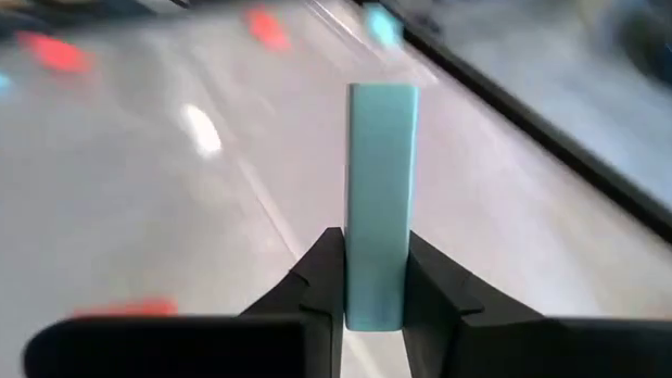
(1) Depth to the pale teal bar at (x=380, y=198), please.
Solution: 8.1 cm, roughly.
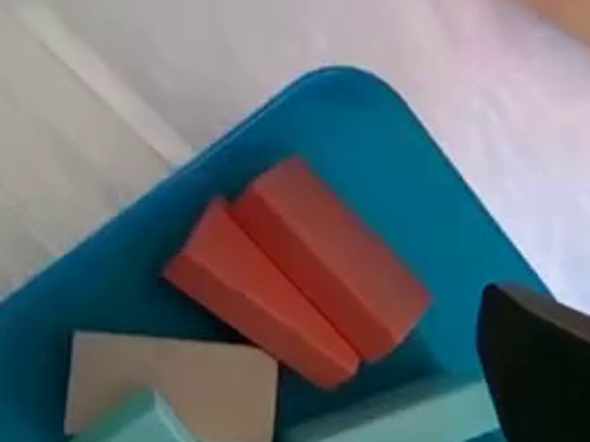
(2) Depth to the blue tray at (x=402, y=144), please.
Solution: 19.8 cm, roughly.
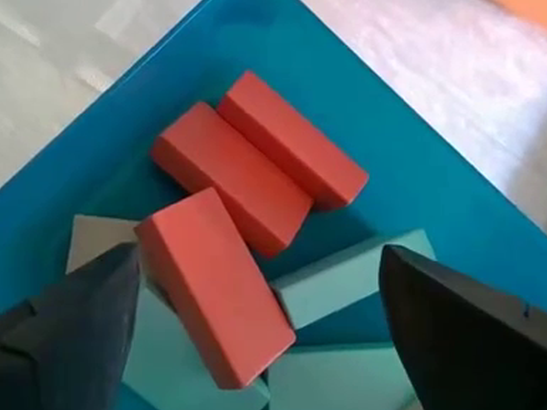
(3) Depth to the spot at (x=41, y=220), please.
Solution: 14.9 cm, roughly.
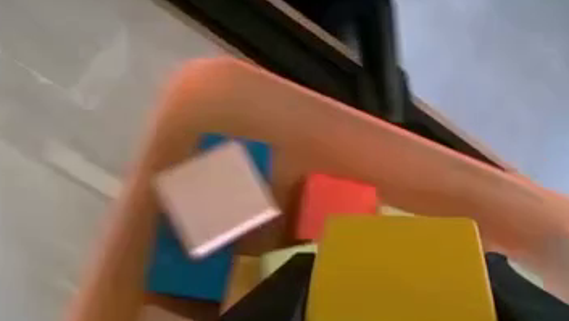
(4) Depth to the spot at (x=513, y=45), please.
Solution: 143.9 cm, roughly.
